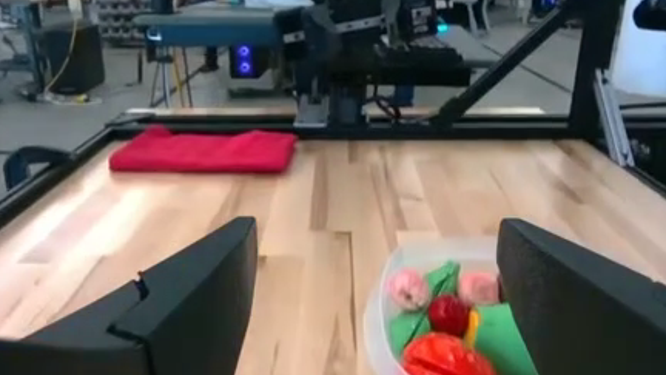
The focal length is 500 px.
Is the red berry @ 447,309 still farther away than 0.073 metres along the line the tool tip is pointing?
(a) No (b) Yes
(b)
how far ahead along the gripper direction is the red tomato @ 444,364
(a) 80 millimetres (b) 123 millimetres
(b)
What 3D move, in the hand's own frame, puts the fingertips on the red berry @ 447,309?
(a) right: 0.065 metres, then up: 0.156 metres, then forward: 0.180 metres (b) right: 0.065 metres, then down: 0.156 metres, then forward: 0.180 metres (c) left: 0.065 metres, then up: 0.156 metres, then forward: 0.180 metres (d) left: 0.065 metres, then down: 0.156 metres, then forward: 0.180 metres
(b)
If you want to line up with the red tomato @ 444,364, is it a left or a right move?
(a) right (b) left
(a)
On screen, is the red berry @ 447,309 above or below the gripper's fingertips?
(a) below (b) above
(a)
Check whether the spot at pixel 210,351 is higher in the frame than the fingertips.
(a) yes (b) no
(b)
